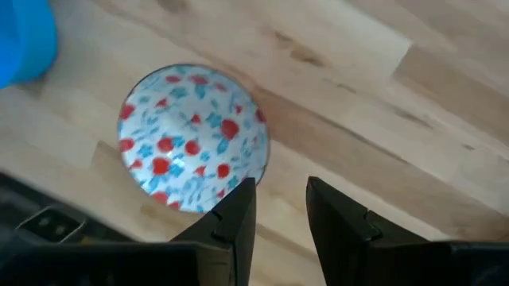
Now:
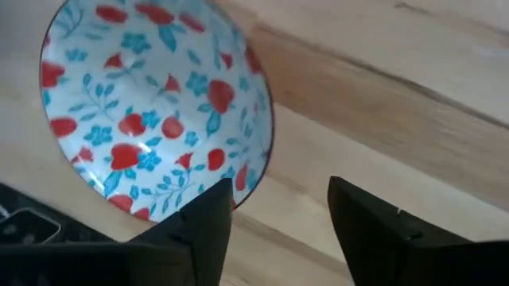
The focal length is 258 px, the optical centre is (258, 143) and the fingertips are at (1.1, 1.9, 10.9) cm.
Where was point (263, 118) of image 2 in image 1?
[262, 147]
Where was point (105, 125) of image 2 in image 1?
[149, 144]
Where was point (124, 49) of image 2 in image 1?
[170, 96]
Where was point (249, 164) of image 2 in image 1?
[248, 175]
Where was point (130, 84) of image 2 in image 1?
[167, 117]
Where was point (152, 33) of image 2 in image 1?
[190, 88]
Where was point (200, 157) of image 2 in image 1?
[211, 169]
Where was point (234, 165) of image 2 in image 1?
[236, 175]
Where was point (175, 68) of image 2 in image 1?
[199, 109]
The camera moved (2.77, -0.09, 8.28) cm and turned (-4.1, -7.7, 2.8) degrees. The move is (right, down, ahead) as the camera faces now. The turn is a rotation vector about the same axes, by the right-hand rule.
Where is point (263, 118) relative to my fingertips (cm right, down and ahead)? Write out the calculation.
In image 1: (262, 147)
Lens distortion: small
With the camera's turn undone = (262, 147) rotated by (4.1, 7.7, -2.8) degrees = (297, 127)
Parallax in x = 297 − 263 = 34 px
Pixels from centre = 297 − 258 = 39 px
Depth = (focal length × move right − pixels from centre × move ahead) / parallax = (258 × 2.77 − 39 × 8.28) / 34 = (714.66 − 322.92) / 34 = 391.74 / 34 = 11.5 cm
Right of the camera = (x − centre x) × depth / focal length = (263 − 258) × 11.5 / 258 = 0.2 cm
Down from the camera = (y − centre y) × depth / focal length = (118 − 143) × 11.5 / 258 = -1.1 cm
From the fingertips = (right, down, depth) − fingertips = (0.2, -1.1, 11.5) − (1.1, 1.9, 10.9) = (-0.9, -3.0, 0.6) cm
Between the fingers? no
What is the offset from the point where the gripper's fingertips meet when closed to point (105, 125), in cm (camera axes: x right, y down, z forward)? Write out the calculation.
In image 1: (149, 144)
Lens distortion: small
With the camera's turn undone = (149, 144) rotated by (4.1, 7.7, -2.8) degrees = (187, 130)
Parallax in x = 187 − 105 = 82 px
Pixels from centre = 187 − 258 = -71 px
Depth = (focal length × move right − pixels from centre × move ahead) / parallax = (258 × 2.77 − (-71) × 8.28) / 82 = (714.66 − (-587.88)) / 82 = 1302.54 / 82 = 15.9 cm
Right of the camera = (x − centre x) × depth / focal length = (105 − 258) × 15.9 / 258 = -9.4 cm
Down from the camera = (y − centre y) × depth / focal length = (125 − 143) × 15.9 / 258 = -1.1 cm
From the fingertips = (right, down, depth) − fingertips = (-9.4, -1.1, 15.9) − (1.1, 1.9, 10.9) = (-10.5, -3.0, 5.0) cm
Between the fingers? no
